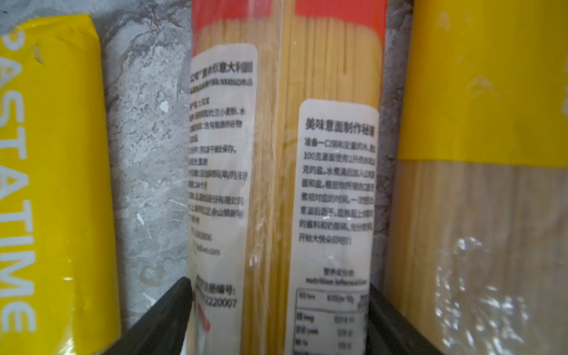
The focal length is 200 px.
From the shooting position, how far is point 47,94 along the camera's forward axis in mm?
93

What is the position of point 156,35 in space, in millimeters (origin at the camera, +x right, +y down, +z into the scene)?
(-65, -73, 112)

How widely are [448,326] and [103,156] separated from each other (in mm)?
169

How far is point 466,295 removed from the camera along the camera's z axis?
2.83 inches

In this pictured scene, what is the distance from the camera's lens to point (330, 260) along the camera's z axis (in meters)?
0.063

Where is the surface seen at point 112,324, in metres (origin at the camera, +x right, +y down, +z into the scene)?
(-0.083, 0.073, 0.103)

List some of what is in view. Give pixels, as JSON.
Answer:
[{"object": "red-ended bag", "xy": [283, 153]}]

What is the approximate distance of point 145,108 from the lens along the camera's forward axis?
0.111 metres

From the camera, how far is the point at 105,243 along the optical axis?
0.103 meters

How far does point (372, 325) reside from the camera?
0.079 meters

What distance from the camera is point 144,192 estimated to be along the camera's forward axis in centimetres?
11.0

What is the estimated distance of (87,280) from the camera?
0.097 m

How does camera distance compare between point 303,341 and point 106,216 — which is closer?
point 303,341

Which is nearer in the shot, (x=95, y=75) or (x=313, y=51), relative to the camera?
(x=313, y=51)

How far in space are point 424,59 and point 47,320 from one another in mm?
198

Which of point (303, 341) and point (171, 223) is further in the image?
point (171, 223)

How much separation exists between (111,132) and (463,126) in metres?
0.167
